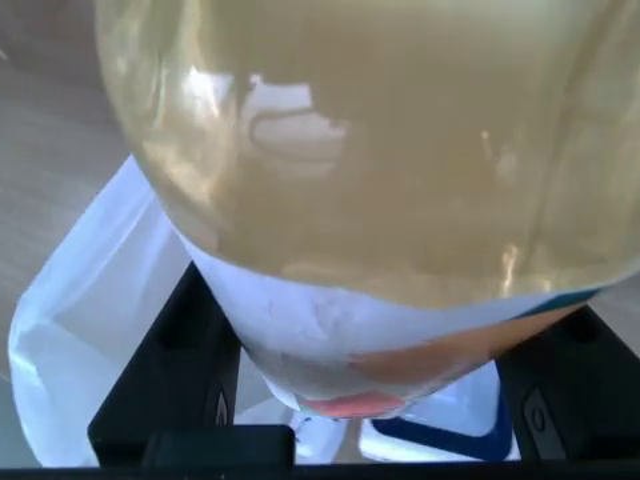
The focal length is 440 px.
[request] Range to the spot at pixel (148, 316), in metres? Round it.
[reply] 0.35 m
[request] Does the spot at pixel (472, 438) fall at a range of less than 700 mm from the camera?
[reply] Yep
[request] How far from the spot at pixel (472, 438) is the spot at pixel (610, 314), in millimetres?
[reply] 137 mm
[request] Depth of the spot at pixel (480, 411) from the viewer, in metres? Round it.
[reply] 0.29 m
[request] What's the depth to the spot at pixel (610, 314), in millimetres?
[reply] 312 mm
